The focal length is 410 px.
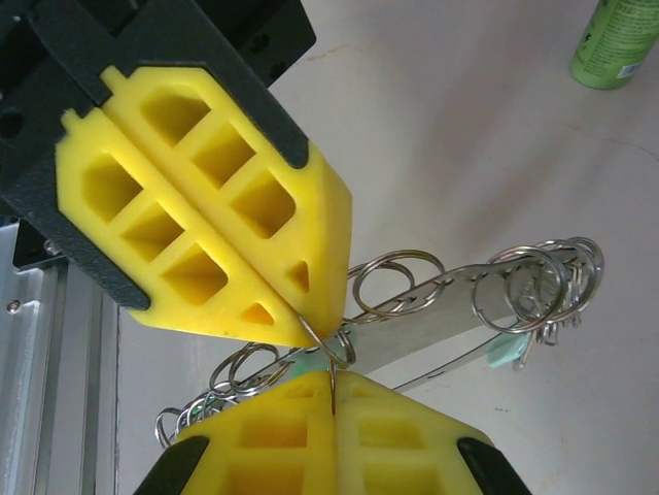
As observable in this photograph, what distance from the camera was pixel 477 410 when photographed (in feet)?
0.76

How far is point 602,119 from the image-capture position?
32.1cm

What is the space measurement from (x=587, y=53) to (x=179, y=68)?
1.201ft

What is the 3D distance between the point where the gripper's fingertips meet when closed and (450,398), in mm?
167

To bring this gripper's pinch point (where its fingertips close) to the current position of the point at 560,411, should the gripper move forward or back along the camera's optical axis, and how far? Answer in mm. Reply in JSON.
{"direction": "forward", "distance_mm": 131}

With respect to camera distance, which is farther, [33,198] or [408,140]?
[408,140]

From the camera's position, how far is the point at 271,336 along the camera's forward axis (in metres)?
0.08

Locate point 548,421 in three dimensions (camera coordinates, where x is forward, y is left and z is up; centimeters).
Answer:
(22.3, -12.3, -9.7)

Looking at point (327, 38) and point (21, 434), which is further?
point (327, 38)

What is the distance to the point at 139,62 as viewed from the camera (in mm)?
74

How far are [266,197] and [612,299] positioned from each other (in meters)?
0.26

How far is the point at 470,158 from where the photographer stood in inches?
12.52

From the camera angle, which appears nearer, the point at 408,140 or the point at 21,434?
the point at 21,434

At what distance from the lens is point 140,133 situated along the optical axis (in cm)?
7.6

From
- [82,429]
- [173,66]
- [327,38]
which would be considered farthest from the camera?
[327,38]

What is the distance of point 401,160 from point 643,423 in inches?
8.93

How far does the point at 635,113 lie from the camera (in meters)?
0.32

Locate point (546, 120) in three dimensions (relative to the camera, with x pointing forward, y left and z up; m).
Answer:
(0.328, -0.179, 0.104)

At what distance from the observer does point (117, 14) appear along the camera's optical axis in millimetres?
73

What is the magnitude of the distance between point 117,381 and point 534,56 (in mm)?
432

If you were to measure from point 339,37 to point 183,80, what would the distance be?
38.8 centimetres

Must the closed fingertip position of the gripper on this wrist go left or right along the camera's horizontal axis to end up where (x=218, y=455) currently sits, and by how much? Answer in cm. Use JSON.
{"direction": "left", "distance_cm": 1.7}

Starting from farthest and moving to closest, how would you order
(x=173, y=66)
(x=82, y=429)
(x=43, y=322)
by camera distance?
1. (x=43, y=322)
2. (x=82, y=429)
3. (x=173, y=66)

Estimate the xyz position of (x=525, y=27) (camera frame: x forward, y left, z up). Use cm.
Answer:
(38.7, -19.1, 21.2)

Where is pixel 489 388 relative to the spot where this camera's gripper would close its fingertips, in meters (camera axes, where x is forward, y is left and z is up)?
(0.141, -0.093, -0.049)

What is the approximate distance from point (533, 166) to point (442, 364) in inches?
6.73

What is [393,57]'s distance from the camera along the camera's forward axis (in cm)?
38.7
